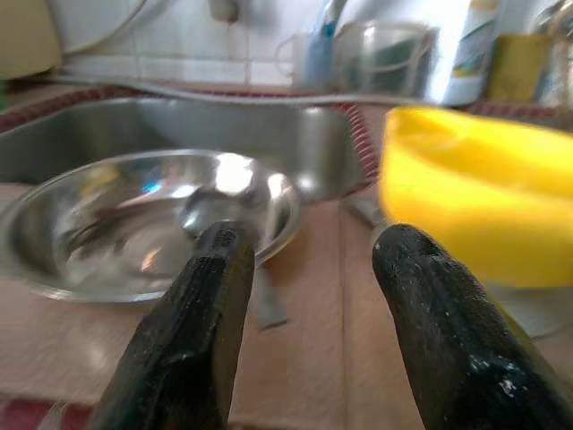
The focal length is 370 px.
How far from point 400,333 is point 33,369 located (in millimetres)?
134

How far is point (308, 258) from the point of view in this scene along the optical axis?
19.5 centimetres

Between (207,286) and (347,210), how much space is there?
0.575 feet

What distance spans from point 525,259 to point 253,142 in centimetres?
47.7

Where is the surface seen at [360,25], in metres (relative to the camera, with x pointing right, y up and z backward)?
(0.091, 0.240, -0.457)

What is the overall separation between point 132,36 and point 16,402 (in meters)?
0.609

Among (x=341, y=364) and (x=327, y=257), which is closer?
(x=341, y=364)

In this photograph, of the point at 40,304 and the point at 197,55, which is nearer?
the point at 40,304

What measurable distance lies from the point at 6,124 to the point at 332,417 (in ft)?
1.566

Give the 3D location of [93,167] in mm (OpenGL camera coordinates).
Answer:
(-120, 28, -221)

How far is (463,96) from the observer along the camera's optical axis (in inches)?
19.63

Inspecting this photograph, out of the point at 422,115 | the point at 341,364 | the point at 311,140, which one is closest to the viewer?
the point at 341,364

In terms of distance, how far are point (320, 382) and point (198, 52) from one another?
58.8 cm

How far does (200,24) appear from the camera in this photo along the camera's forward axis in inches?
22.51

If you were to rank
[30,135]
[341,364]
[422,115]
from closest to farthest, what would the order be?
[341,364], [422,115], [30,135]

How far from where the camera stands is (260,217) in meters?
0.213

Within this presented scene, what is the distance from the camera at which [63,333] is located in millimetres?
148

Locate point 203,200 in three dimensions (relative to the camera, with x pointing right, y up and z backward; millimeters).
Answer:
(-54, 9, -230)

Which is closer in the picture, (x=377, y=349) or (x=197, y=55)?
(x=377, y=349)

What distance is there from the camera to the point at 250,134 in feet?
1.833

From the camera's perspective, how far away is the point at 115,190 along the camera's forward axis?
225mm

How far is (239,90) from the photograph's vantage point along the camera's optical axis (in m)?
0.566

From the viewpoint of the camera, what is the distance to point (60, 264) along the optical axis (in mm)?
170
